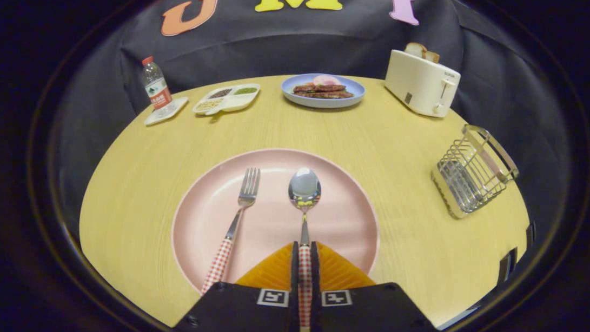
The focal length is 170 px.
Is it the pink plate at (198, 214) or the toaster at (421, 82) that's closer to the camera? the pink plate
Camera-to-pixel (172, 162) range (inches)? 9.9 inches
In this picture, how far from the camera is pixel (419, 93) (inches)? 11.9 inches
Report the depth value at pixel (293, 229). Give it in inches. 6.4 inches
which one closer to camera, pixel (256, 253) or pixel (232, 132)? pixel (256, 253)
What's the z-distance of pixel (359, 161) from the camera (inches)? 9.3 inches
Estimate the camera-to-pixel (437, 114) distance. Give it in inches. 12.4 inches
